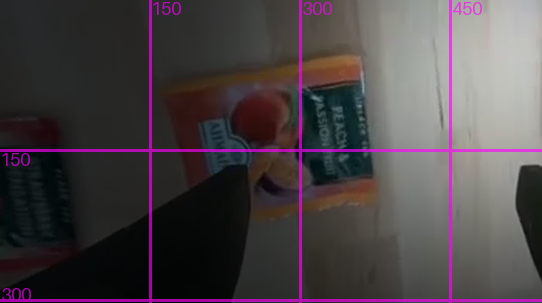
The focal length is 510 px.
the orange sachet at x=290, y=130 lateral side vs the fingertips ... Left
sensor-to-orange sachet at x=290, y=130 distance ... 0.200 m
